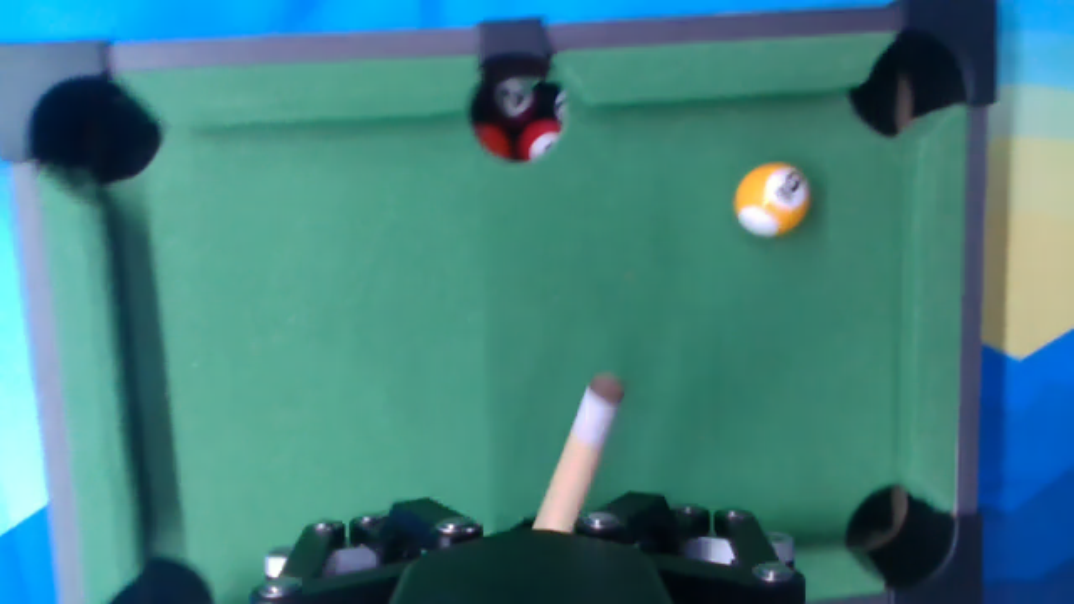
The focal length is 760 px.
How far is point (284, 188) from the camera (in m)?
0.282
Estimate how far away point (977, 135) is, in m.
0.285
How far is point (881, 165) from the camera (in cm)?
29.9
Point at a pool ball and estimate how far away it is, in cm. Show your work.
Position in the image: (774, 187)
Endpoints: (735, 200), (809, 200)
Span in pixels = 809 − 735 = 74 px
True span ≈ 2.6 cm
Depth = focal length × true span / span in pixels = 760 × 2.6 / 74 = 26.7 cm
